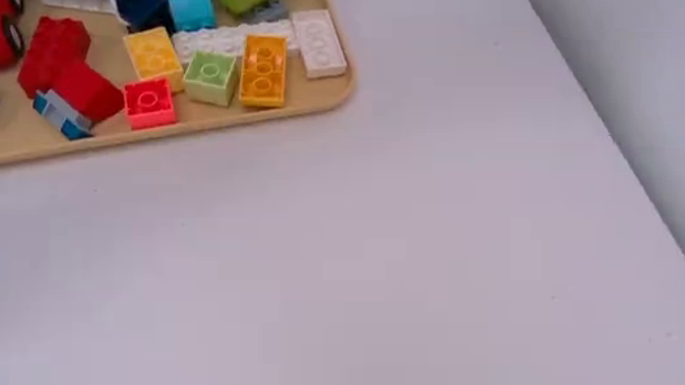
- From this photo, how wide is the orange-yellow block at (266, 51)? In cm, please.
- 3.1 cm
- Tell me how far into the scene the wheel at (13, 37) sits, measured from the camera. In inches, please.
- 15.1 in
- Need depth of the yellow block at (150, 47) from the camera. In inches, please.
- 15.0 in
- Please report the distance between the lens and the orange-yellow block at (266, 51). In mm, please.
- 393 mm
